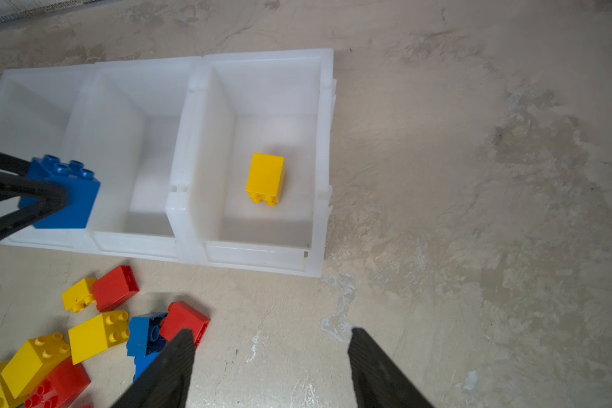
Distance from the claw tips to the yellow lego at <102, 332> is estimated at 0.223 m.
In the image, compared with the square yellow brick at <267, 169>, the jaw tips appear lower.
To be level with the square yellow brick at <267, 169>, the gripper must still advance 0.166 m.
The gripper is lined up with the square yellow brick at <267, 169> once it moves 0.002 m left and 0.014 m up.
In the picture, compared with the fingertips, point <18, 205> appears higher.
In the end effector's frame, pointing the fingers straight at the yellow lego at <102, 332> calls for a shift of 0.162 m left and 0.118 m down.
